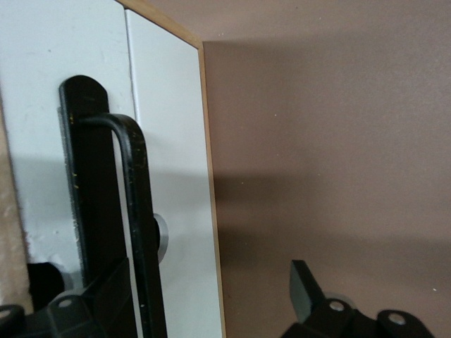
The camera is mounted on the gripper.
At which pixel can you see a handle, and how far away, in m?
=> [137, 232], 0.14m
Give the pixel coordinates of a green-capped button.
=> I can't find the green-capped button in this picture.
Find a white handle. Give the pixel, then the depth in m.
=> No white handle in view, so I can't say.
